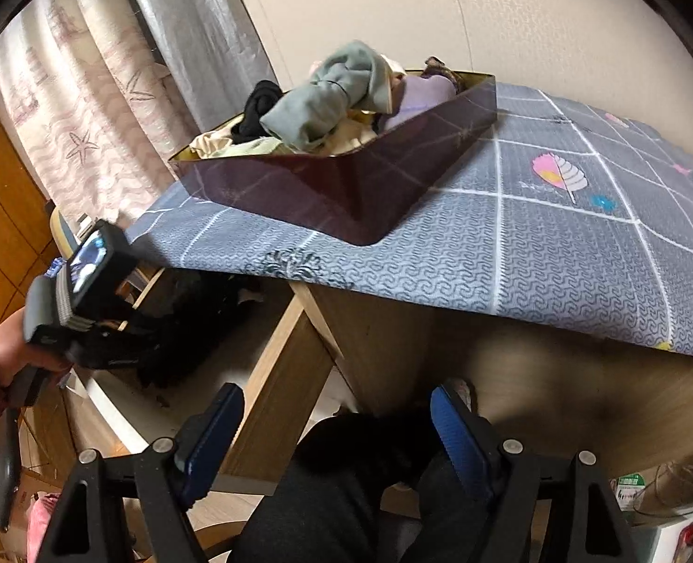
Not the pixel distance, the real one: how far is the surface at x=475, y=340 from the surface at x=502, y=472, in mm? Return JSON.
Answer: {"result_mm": 892}
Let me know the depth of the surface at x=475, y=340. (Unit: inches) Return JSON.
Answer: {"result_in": 33.7}
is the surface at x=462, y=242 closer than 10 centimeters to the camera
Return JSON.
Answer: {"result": false}
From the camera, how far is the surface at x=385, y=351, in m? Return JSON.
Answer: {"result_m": 0.405}
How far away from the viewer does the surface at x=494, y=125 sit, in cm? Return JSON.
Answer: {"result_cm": 24.7}
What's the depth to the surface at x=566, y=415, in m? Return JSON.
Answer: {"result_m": 0.608}
